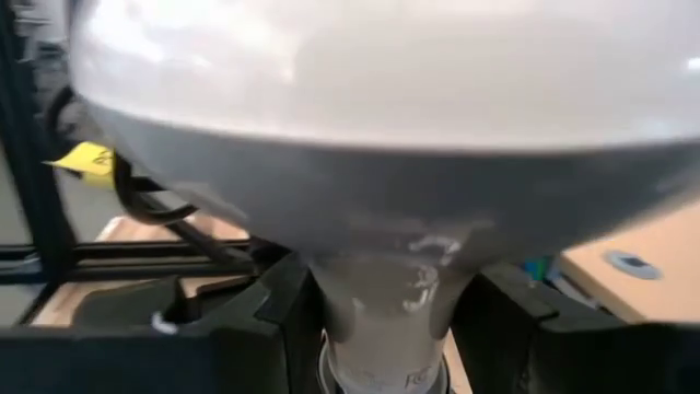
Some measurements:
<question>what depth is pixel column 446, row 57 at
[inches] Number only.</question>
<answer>1.7</answer>
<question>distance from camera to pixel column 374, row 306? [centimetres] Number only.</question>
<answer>7.3</answer>
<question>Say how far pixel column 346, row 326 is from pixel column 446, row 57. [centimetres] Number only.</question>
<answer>6.2</answer>
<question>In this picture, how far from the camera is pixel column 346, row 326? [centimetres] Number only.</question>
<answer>8.1</answer>
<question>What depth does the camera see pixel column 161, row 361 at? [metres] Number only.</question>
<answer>0.035</answer>
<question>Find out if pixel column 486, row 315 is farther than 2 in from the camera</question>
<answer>Yes.</answer>
